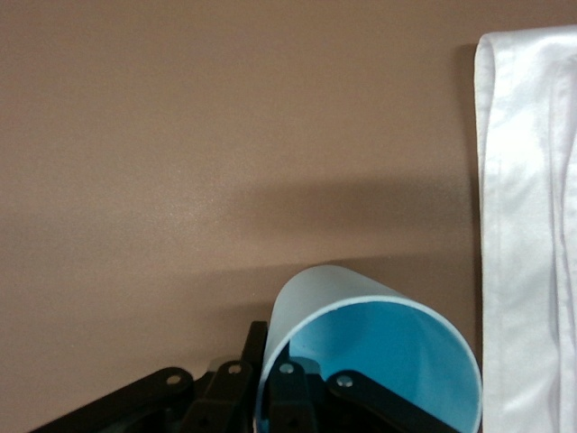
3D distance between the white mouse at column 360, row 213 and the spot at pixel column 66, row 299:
Can't see any white mouse.
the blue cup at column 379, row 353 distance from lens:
19 centimetres.
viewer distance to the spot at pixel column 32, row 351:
20 centimetres.
